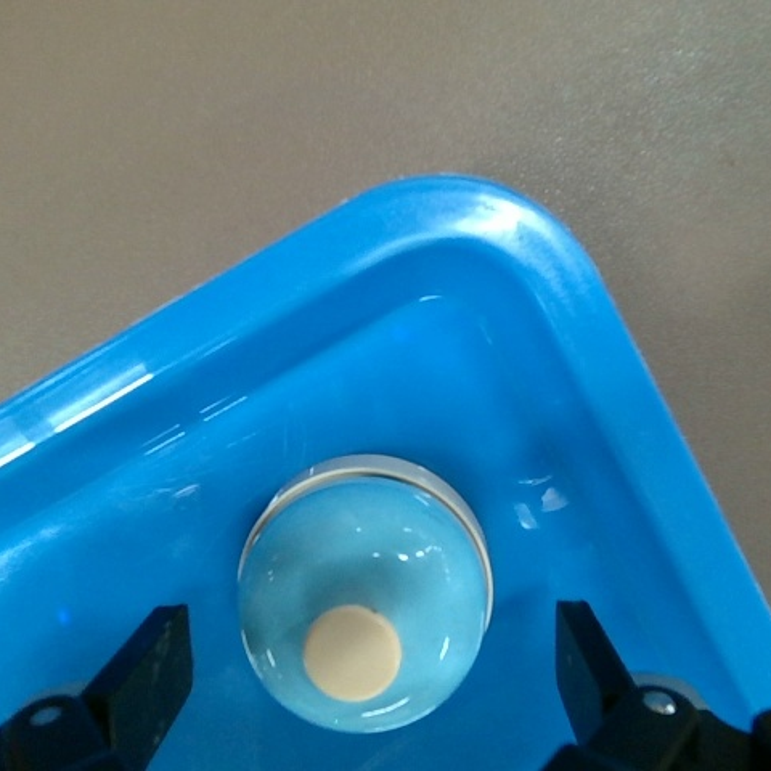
I'd like to know the width of the blue bell. Tell me briefly. Maybe 6.0 centimeters.
depth of the blue bell
Tell me briefly. Looks like 13.2 centimeters.
